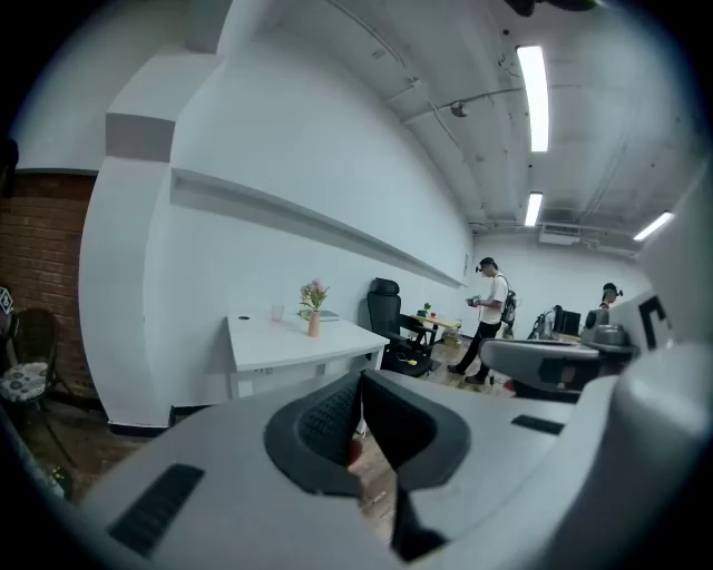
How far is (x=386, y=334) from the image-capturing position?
1.268 meters

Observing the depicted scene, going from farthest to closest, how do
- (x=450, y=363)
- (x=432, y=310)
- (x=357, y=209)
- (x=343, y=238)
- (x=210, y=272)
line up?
(x=432, y=310) > (x=450, y=363) > (x=343, y=238) > (x=357, y=209) > (x=210, y=272)

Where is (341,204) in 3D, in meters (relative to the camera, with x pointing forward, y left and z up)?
(1.178, 0.123, 0.601)

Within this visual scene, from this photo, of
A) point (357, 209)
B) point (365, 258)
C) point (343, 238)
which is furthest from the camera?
point (365, 258)

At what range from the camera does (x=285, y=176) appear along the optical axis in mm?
876

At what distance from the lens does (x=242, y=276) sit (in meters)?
0.926

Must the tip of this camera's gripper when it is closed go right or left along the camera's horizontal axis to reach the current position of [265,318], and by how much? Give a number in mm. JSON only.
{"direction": "left", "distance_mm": 574}

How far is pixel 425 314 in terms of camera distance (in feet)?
7.513

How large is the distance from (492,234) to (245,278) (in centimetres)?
545.8

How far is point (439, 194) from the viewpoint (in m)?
2.374

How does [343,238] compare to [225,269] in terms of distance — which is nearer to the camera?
[225,269]

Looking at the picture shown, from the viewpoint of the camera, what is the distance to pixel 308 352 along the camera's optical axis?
0.656 metres

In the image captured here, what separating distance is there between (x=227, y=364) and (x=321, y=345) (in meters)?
0.735

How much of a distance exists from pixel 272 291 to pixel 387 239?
1.100 m

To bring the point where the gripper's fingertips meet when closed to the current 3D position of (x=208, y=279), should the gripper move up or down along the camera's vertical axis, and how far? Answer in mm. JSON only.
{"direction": "up", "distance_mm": 81}

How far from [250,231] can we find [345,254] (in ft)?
2.570

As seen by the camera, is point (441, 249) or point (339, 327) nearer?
point (339, 327)

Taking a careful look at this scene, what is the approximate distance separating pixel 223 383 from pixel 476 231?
18.736 feet

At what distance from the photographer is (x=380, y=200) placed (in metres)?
1.458

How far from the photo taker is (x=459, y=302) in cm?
413.2

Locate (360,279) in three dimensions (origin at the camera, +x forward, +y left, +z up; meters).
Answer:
(1.608, -0.023, 0.046)

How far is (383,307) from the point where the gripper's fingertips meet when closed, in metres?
1.579

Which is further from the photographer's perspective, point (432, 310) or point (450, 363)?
point (432, 310)

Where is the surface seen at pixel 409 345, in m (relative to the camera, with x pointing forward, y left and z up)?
(1.733, -0.560, -0.667)

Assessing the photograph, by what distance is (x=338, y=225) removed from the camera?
128.2 centimetres

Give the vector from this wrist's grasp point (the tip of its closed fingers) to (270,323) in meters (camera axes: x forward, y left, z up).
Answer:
(0.786, 0.516, -0.171)

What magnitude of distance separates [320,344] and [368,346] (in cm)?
26.0
